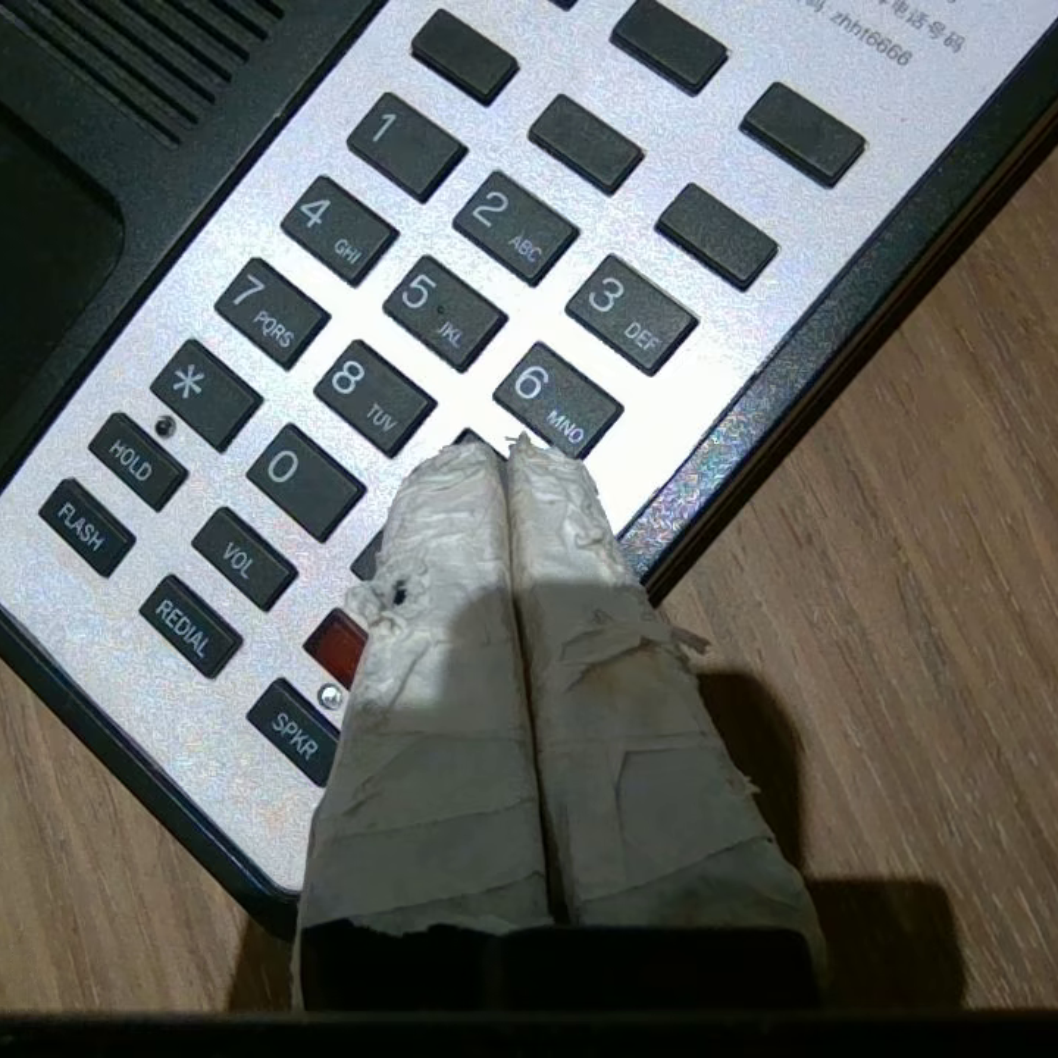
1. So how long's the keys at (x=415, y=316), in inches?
About 0.6 inches
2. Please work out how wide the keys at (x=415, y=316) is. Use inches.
About 0.4 inches
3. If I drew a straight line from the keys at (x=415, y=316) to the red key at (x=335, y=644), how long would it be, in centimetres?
About 4.7 centimetres
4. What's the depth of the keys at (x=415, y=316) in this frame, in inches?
About 5.2 inches
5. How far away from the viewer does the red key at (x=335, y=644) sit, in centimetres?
About 13.3 centimetres
